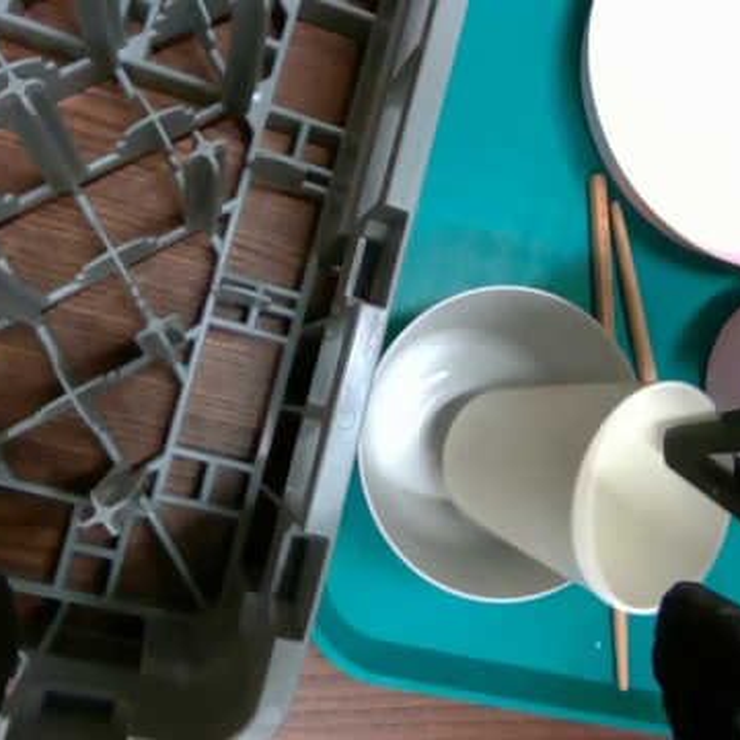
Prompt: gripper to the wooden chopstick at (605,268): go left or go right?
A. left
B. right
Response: B

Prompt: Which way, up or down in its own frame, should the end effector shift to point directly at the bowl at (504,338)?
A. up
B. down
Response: B

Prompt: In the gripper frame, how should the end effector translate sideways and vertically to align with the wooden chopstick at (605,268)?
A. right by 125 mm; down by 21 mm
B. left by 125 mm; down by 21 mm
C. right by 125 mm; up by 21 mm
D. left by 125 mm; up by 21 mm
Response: A

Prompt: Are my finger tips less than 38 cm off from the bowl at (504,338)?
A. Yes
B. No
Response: A

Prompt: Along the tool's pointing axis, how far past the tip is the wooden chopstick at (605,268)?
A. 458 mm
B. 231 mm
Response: B

